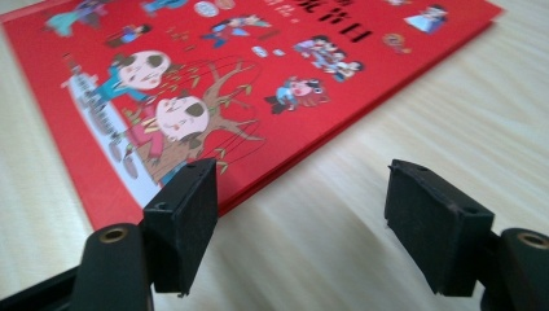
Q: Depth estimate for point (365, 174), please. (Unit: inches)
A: Maybe 4.9 in.
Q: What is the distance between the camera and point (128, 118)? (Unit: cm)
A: Depth: 12.3 cm.
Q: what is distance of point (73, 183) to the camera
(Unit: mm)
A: Depth: 109 mm.
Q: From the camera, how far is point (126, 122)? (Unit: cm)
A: 12.2 cm, roughly.
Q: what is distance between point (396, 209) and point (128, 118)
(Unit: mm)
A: The distance is about 113 mm.
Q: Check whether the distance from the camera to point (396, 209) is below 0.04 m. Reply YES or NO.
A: NO.
